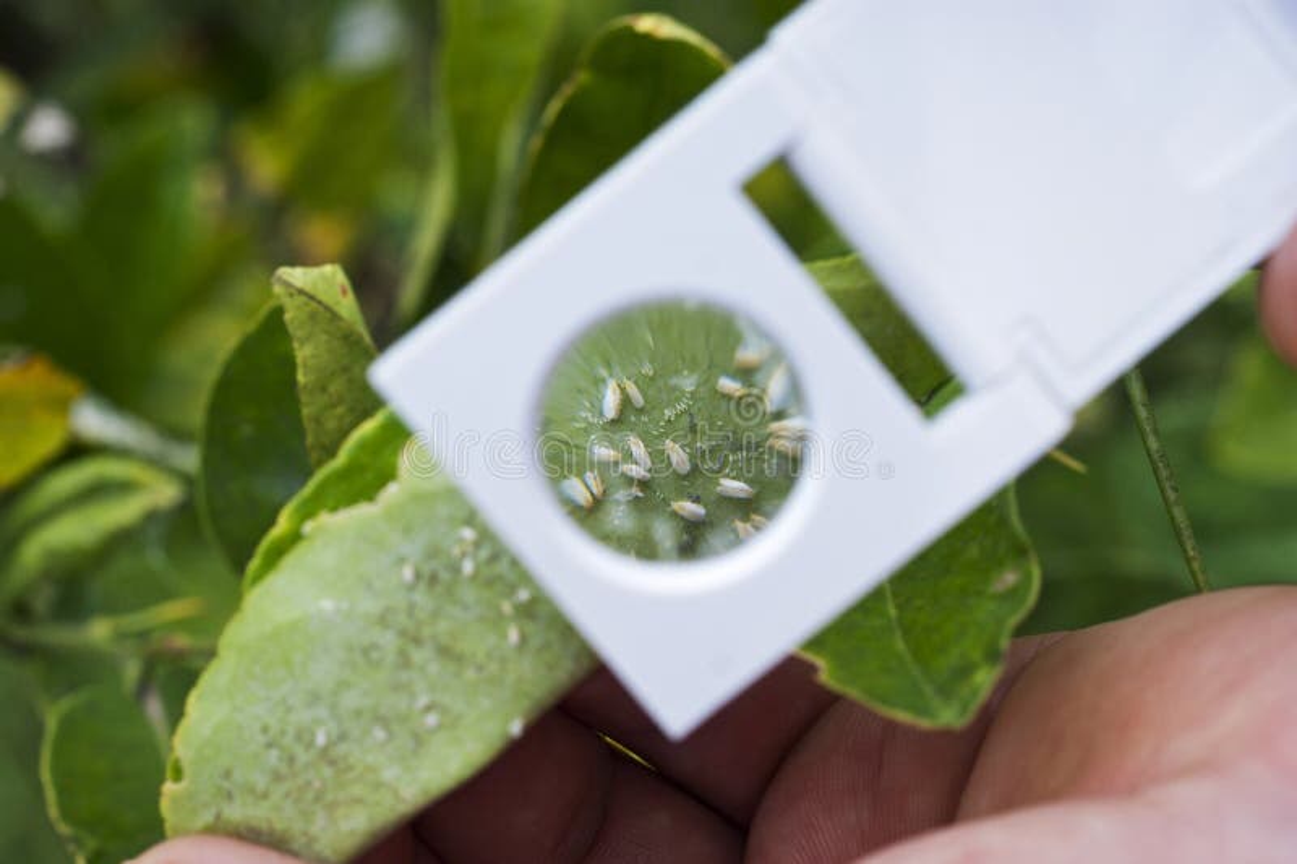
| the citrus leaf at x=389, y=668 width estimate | 2.5 cm. |
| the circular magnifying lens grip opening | 2.4 cm. |
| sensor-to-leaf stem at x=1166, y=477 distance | 18.7 cm. |
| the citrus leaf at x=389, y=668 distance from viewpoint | 17.9 cm. |
